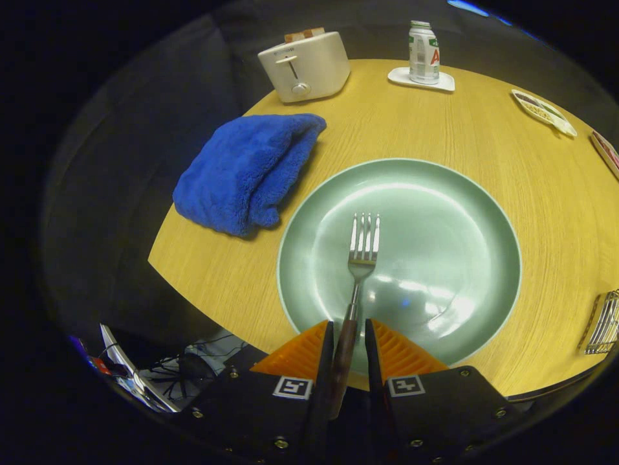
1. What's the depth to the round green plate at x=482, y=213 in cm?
13.2
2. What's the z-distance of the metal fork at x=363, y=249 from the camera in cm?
16.6
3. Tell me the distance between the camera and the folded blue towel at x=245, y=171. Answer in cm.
17.8
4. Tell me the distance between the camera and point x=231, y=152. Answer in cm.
20.3
